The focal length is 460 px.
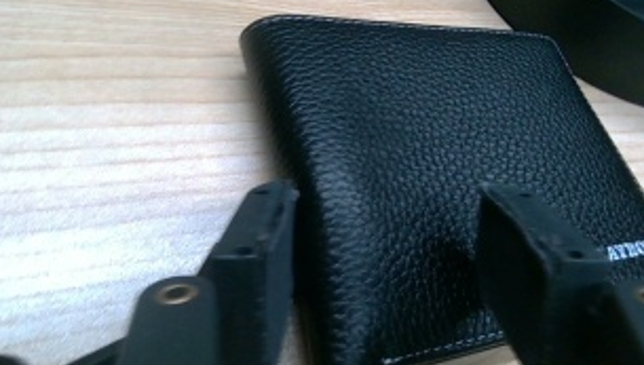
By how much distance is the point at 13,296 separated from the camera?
0.304 ft

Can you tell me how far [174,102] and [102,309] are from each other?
0.059 metres

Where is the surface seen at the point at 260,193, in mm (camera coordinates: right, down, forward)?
(-12, 2, 91)

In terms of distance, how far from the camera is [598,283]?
6.5 cm

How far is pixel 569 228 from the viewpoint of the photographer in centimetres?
7.5

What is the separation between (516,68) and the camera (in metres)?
0.139

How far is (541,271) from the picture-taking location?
0.221 feet

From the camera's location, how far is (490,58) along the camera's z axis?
0.453 ft

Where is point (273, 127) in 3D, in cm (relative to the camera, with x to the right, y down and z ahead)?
(-1.1, -1.2, 10.4)

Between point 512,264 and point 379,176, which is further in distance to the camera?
point 379,176

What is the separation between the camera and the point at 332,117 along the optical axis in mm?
102

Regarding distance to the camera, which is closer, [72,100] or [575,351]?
[575,351]

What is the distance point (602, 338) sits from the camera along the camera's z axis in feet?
0.206

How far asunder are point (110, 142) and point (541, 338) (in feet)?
0.345

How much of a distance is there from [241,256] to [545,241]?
4.7 cm

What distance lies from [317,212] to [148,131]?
0.185 feet

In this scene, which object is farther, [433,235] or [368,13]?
[368,13]

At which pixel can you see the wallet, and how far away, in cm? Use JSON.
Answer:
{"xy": [444, 182], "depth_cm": 10.2}
